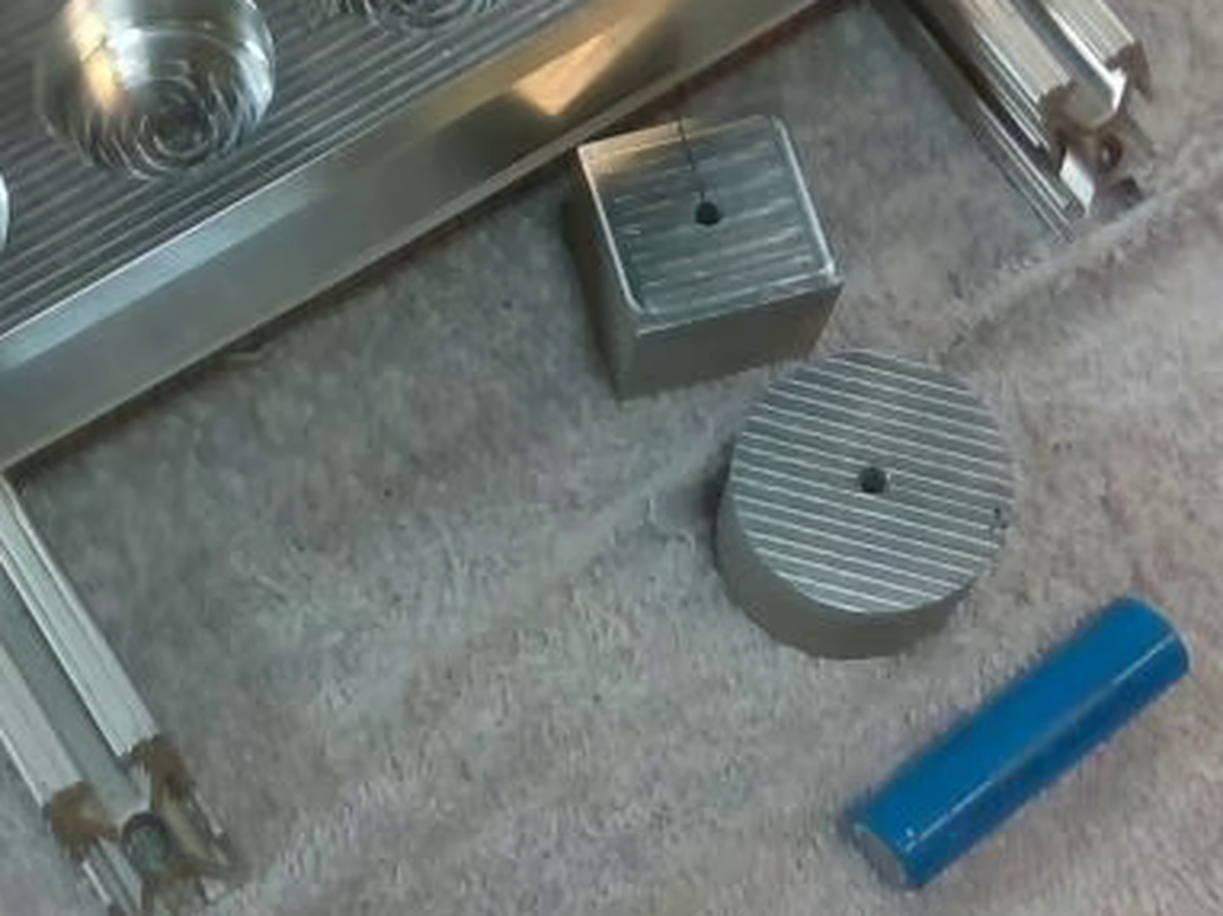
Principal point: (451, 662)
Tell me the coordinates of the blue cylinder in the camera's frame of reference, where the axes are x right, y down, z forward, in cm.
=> (10.0, 1.4, 34.2)
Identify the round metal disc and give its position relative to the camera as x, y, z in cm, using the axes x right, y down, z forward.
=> (7.2, -3.1, 34.3)
